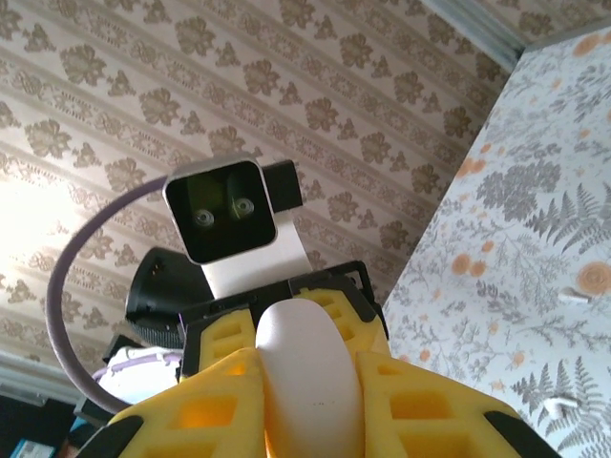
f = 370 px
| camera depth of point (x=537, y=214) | 54 centimetres |
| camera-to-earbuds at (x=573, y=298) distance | 43 centimetres |
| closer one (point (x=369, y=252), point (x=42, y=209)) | point (x=42, y=209) |
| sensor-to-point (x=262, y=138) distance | 73 centimetres |
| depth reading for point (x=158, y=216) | 71 centimetres |
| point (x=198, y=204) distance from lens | 16 centimetres |
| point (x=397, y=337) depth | 69 centimetres |
